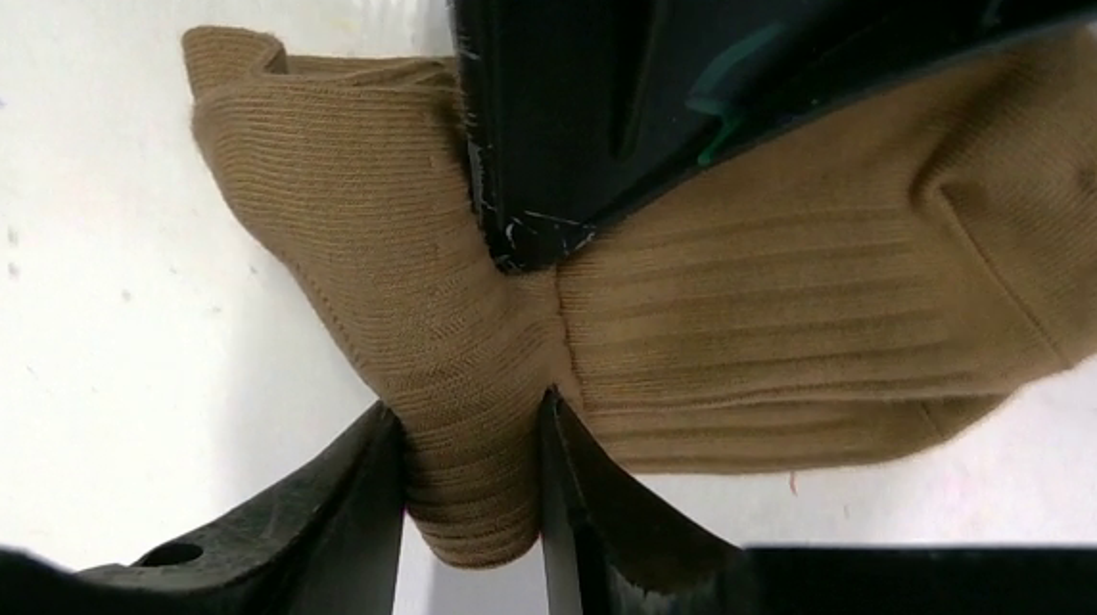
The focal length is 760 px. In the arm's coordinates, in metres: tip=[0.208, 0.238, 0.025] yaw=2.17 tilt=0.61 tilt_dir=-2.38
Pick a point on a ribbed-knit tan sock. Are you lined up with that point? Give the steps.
Ribbed-knit tan sock: pixel (848, 294)
Spot straight below the gripper: (472, 413)
Offset right in the picture ~ 0.072 m
Offset up in the picture ~ 0.024 m
Picture right, in the arm's axes = (cos(yaw), sin(yaw)) = (cos(2.17), sin(2.17)) = (-0.564, 0.826)
Picture up, in the arm's axes = (-sin(yaw), cos(yaw)) = (-0.826, -0.564)
Move = offset right * picture right + offset up * picture up = 0.072 * (-0.564, 0.826) + 0.024 * (-0.826, -0.564) = (-0.060, 0.046) m
Target = tip + move = (0.208, 0.238) + (-0.060, 0.046) = (0.148, 0.284) m
Length of the move = sqrt((-0.060)**2 + 0.046**2) = 0.076 m
Lined up (within 0.02 m)? 0.076 >= 0.02, so no
